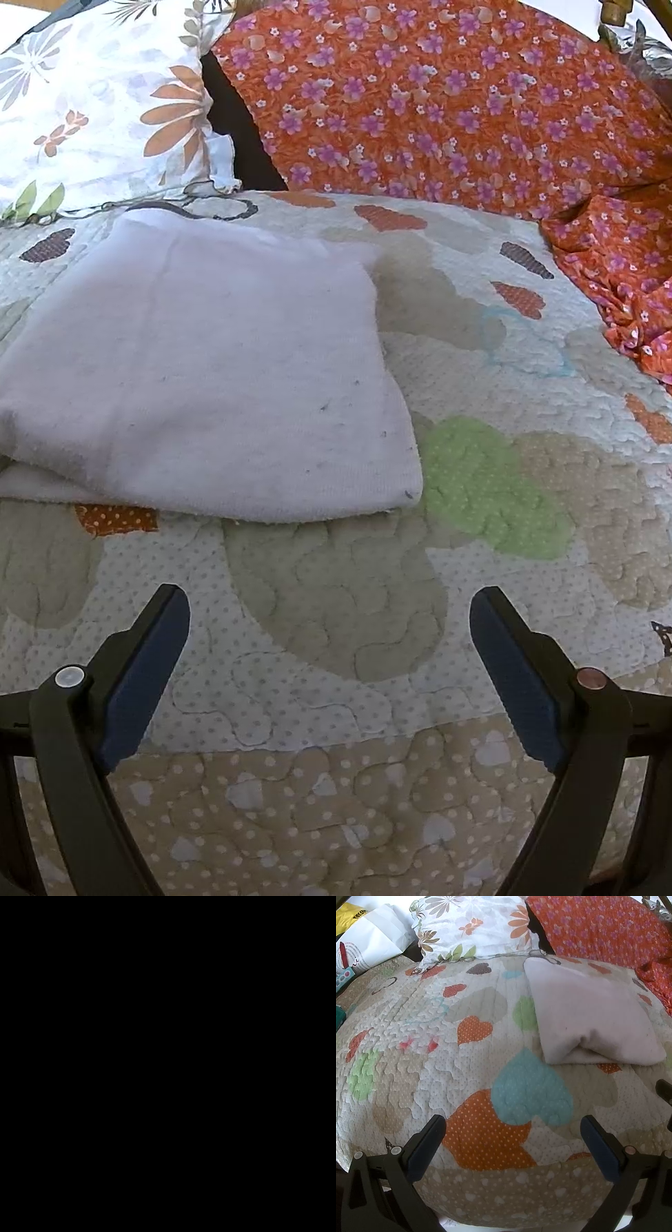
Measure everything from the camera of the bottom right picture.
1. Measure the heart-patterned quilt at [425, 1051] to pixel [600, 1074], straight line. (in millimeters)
225 mm
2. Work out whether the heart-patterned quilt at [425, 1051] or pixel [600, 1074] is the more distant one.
the heart-patterned quilt at [425, 1051]
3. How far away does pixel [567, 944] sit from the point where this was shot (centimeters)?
44.9 cm
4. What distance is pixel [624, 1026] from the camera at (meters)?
0.165 m
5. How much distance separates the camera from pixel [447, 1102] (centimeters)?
15.5 cm
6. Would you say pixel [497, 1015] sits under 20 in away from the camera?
yes
